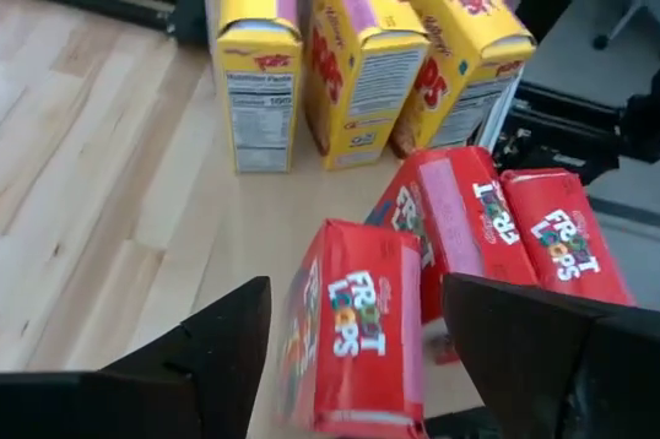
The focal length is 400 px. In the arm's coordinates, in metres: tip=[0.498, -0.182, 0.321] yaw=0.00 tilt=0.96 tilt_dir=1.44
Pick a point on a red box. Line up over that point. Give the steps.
Red box: pixel (351, 331)
Spot straight below the gripper: (332, 328)
Error right in the image ≈ 0.006 m
Error up in the image ≈ 0.000 m
Image right, in the arm's axes = (cos(yaw), sin(yaw)) = (cos(0.00), sin(0.00)) = (1.000, 0.000)
Image up, in the arm's axes = (-sin(yaw), cos(yaw)) = (0.000, 1.000)
Move = error right × image right + error up × image up = 0.006 × (1.000, 0.000) + 0.000 × (0.000, 1.000) = (0.006, 0.000) m
Target = tip + move = (0.498, -0.182) + (0.006, 0.000) = (0.504, -0.182) m
Length of the move = √(0.006² + 0.000²) = 0.006 m
Already lined up (within 0.02 m)? 0.006 < 0.02, so yes
